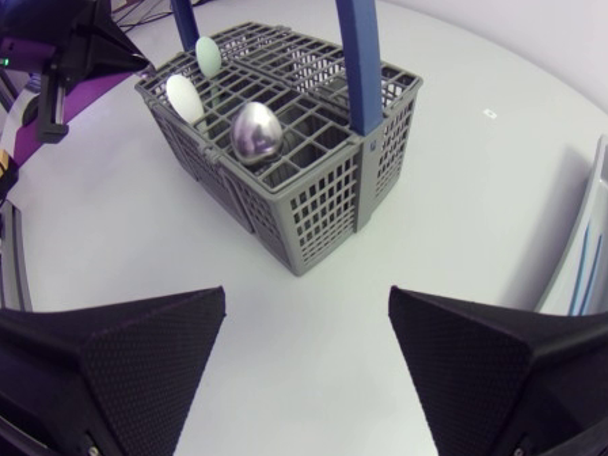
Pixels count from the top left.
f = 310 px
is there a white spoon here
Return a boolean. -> True
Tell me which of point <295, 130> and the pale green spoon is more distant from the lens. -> pale green spoon
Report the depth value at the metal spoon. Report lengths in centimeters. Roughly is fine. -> 15
